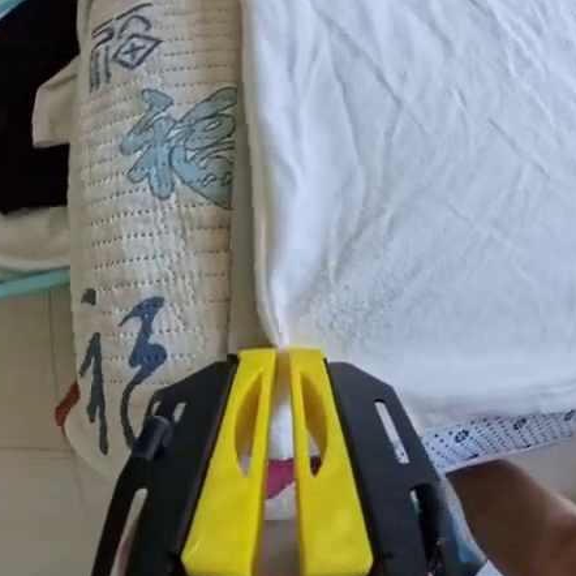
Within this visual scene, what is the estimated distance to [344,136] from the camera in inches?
7.41

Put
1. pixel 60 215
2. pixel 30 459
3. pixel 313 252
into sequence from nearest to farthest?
pixel 313 252, pixel 60 215, pixel 30 459

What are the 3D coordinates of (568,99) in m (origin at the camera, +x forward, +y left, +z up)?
(0.201, -0.199, 0.144)

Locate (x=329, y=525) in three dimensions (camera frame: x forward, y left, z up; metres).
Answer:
(0.061, -0.008, -0.046)

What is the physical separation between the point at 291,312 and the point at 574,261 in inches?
7.18

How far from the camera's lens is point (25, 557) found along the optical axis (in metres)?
0.589

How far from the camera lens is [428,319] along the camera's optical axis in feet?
0.598

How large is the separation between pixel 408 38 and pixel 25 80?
0.443m

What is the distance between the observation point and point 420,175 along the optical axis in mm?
188

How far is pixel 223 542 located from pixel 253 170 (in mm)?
161

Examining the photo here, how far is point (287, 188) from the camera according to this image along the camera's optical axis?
177 millimetres

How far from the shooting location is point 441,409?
0.178 meters

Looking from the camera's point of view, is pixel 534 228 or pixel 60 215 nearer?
pixel 534 228

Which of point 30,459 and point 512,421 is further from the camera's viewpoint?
point 30,459

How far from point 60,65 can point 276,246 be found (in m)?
0.432

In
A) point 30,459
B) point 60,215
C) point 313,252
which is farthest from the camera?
point 30,459

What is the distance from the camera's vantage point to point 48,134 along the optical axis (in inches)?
14.08

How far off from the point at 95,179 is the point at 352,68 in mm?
162

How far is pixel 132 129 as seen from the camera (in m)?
0.197

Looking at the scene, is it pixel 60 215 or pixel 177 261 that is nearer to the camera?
pixel 177 261

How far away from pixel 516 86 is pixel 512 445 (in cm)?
23.5

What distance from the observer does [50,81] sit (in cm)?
35.9

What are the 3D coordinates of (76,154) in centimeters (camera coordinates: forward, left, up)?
(21.5, 13.9, 9.3)
